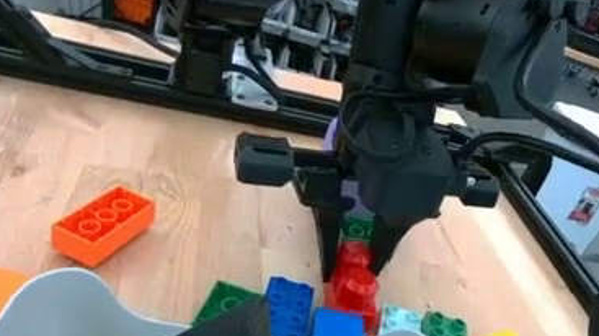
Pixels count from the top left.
Operator: Left or right: where is the green brick at <443, 328> relative to the jaws?
Robot: right
Operator: Say whether the arm needs to shift left or right to align with the blue brick at <337, 325>.
Robot: left
Operator: Ignoring left-right and up-down, how far ahead of the fingers along the approach axis is the blue brick at <337, 325>? Measure in centimetres. Digits only.
Robot: 19.0
